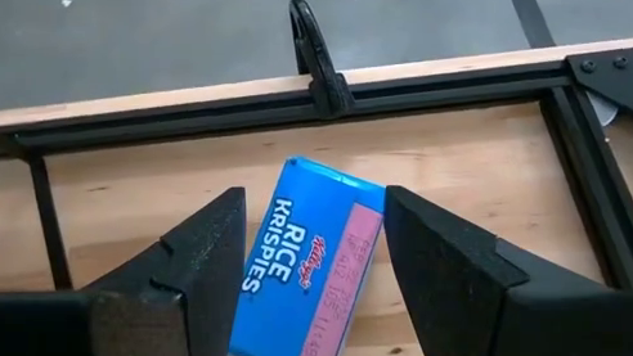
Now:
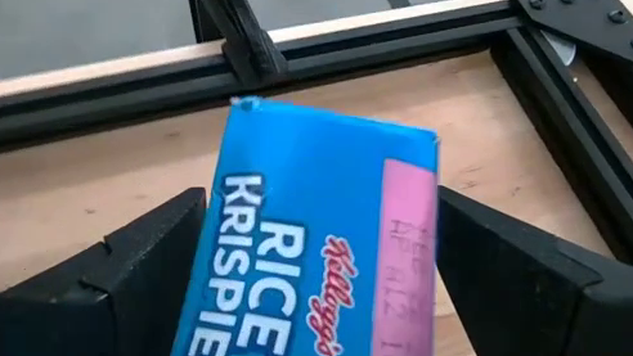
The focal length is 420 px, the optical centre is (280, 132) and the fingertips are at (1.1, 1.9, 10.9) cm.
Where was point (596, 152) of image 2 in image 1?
[606, 204]
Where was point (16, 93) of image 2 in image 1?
[156, 107]
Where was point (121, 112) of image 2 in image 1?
[232, 126]
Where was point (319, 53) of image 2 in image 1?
[385, 94]
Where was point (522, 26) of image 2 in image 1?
[569, 85]
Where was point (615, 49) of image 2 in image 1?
out of view
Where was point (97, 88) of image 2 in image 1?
[213, 108]
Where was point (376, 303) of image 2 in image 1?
[331, 269]
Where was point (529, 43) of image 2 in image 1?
[571, 101]
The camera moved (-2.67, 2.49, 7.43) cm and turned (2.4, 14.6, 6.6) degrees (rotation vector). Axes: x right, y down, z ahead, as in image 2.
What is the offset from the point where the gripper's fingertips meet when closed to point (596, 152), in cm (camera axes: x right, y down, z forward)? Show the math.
Same point in image 1: (606, 204)
Lens distortion: small
Corrected for the turn = (606, 204) rotated by (-2.4, -14.6, -6.6) degrees = (467, 183)
Shift in x = 467 - 596 = -129 px
Pixels from centre = 467 - 280 = 187 px
Depth = (focal length · move right - pixels from centre · move ahead) / shift = (420 · (-2.67) - 187 · 7.43) / (-129) = (-1121.4 - 1389.41) / (-129) = -2510.81 / (-129) = 19.5 cm
Right of the camera = (x - centre x) · depth / focal length = (596 - 280) · 19.5 / 420 = 14.7 cm
Down from the camera = (y - centre y) · depth / focal length = (152 - 132) · 19.5 / 420 = 0.9 cm
From the fingertips = (right, down, depth) - fingertips = (14.7, 0.9, 19.5) - (1.1, 1.9, 10.9) = (13.6, -1.0, 8.6) cm
Would the fingertips close on that exact spot? no
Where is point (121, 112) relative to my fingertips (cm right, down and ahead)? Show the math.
Same point in image 1: (232, 126)
Lens distortion: small
Corrected for the turn = (232, 126) rotated by (-2.4, -14.6, -6.6) degrees = (119, 156)
Shift in y = 156 - 112 = 44 px
Pixels from centre = 156 - 132 = 24 px
Depth = (focal length · move down - pixels from centre · move ahead) / shift = (420 · 2.49 - 24 · 7.43) / 44 = (1045.8 - 178.32) / 44 = 867.48 / 44 = 19.7 cm
Right of the camera = (x - centre x) · depth / focal length = (121 - 280) · 19.7 / 420 = -7.5 cm
Down from the camera = (y - centre y) · depth / focal length = (112 - 132) · 19.7 / 420 = -0.9 cm
From the fingertips = (right, down, depth) - fingertips = (-7.5, -0.9, 19.7) - (1.1, 1.9, 10.9) = (-8.6, -2.8, 8.8) cm
Would the fingertips close on that exact spot? no
